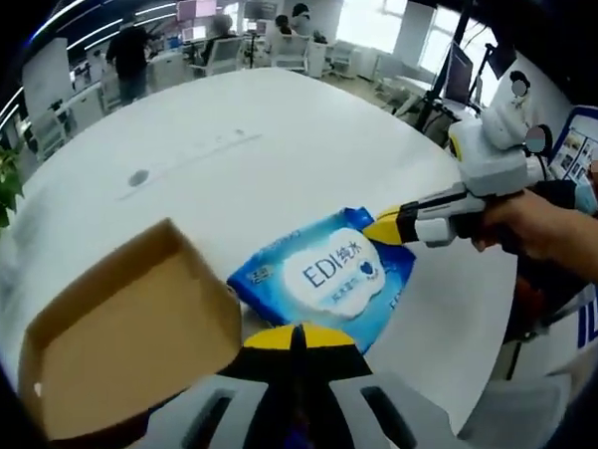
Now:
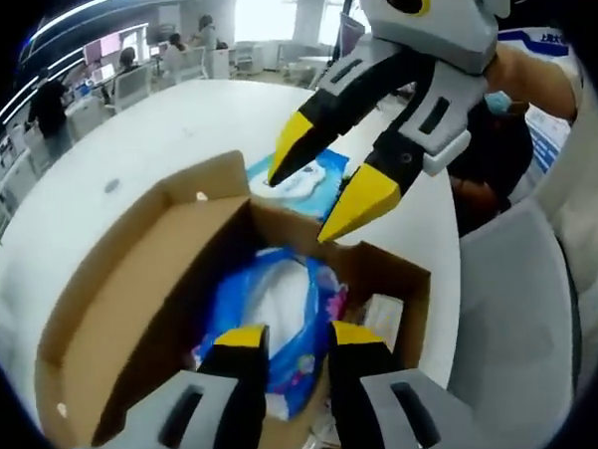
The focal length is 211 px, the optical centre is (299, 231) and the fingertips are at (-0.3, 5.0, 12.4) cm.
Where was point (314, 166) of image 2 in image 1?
[375, 265]
